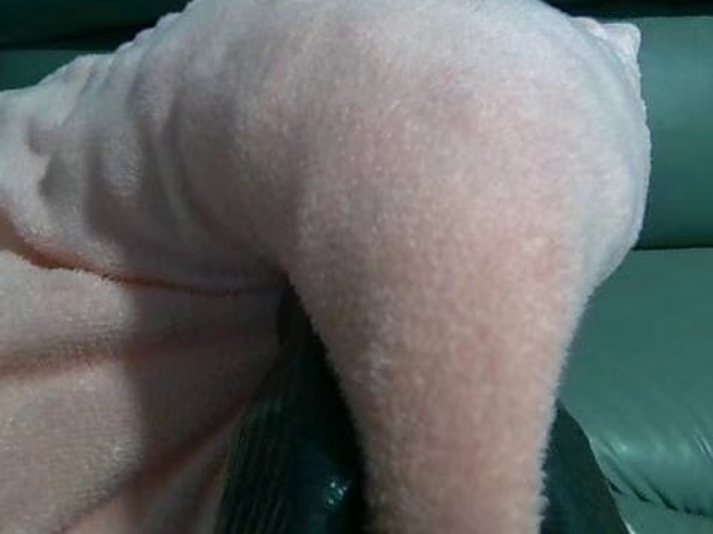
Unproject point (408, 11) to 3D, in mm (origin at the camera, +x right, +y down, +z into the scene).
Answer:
(6, -31, 73)

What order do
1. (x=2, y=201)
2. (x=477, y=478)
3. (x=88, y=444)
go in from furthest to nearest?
(x=2, y=201) → (x=88, y=444) → (x=477, y=478)

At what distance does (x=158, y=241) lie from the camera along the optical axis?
100 millimetres

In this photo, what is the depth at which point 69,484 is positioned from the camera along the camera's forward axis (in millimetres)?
92

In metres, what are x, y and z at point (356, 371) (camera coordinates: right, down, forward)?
(0.000, 0.010, 0.061)

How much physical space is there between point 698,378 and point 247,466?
629mm

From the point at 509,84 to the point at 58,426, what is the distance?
0.083 m

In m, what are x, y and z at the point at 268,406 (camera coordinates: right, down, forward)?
(-0.009, 0.015, 0.064)

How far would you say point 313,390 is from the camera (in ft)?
0.203

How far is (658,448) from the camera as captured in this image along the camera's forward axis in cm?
53.6

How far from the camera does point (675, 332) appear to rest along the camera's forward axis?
2.067ft

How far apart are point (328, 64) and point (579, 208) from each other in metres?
0.032

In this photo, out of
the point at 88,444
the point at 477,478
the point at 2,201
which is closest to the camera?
the point at 477,478

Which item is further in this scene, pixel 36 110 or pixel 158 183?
pixel 36 110

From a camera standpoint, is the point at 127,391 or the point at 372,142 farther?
the point at 127,391

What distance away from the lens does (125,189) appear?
103 mm

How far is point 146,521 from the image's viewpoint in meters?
0.092

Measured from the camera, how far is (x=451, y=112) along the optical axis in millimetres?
62

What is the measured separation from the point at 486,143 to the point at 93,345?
7.4cm

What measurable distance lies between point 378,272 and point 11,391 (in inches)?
2.87

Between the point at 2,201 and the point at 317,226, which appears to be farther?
the point at 2,201

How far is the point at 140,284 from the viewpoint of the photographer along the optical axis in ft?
0.343
